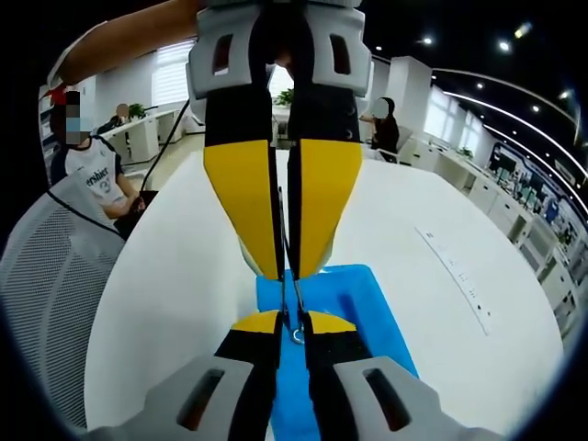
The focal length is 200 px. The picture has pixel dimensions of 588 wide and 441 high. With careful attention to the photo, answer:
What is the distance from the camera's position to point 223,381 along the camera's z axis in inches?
1.68

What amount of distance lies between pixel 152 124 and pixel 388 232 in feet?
12.21

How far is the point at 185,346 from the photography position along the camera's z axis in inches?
5.75

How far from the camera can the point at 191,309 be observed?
18.3cm

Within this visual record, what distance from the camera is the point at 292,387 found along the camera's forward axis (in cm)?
13.2

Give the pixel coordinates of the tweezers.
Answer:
[283, 228]

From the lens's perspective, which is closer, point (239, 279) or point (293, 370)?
point (293, 370)

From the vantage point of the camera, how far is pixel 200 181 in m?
0.42

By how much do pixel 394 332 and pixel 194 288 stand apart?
0.732ft

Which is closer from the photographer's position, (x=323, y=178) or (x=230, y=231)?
(x=323, y=178)

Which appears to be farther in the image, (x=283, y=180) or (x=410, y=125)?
(x=410, y=125)

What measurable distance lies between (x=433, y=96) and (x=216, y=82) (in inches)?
212.01

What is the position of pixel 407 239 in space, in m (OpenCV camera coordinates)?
(0.219, 0.028, 0.339)

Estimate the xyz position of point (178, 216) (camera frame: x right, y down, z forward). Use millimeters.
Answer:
(-213, -16, 307)

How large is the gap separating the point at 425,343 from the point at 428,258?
176 mm

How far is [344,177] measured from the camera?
58 mm

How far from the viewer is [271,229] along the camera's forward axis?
5.9 centimetres

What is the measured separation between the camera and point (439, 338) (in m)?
0.17
